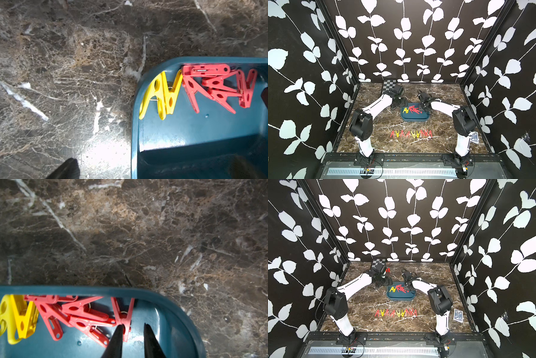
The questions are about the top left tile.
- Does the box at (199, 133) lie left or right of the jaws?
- That's right.
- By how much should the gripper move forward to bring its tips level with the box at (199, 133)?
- 4.3 inches along the approach axis.
